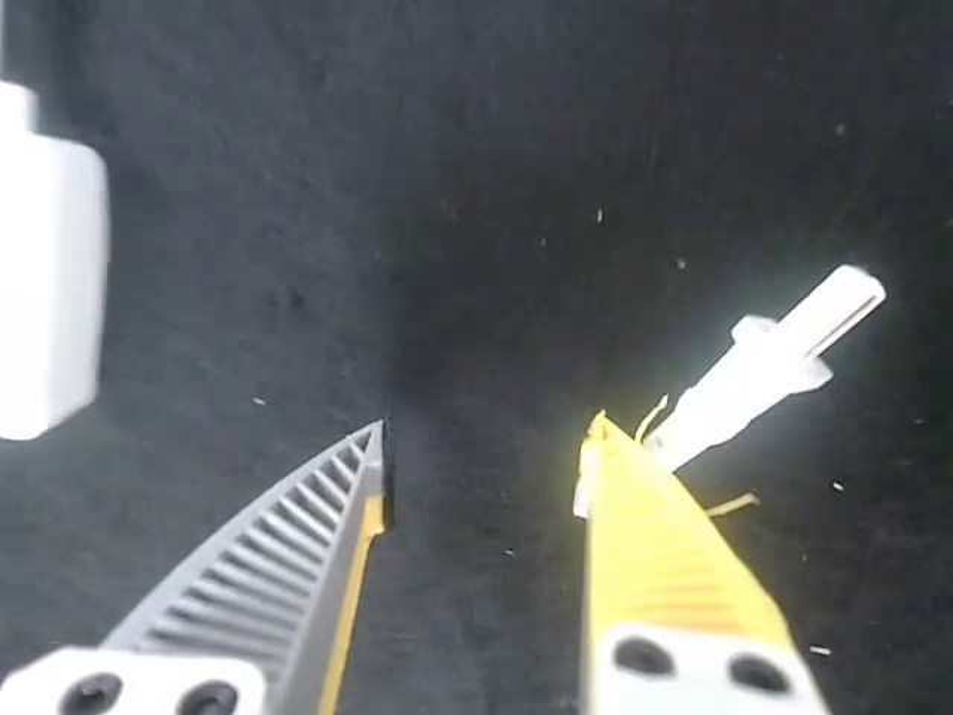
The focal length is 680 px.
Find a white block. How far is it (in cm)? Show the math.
Pixel: (45, 283)
Edge pixels: (55, 137), (55, 426)
Size in pixels = 426 - 137 = 289 px
Actual size ≈ 5.1 cm
Depth = focal length × actual size / size in pixels = 680 × 5.1 / 289 = 12.0 cm
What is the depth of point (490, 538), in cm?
13.7
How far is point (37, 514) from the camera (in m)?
0.141
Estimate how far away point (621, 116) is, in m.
0.115
